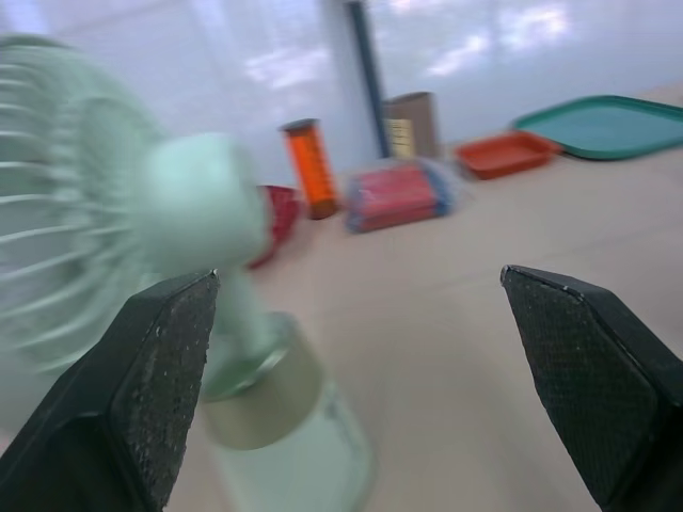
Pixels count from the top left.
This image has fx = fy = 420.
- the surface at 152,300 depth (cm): 7
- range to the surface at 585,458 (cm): 7
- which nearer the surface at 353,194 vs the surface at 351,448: surface at 351,448
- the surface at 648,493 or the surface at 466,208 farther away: surface at 466,208
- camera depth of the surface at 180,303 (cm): 8
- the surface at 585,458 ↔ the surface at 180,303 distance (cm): 8
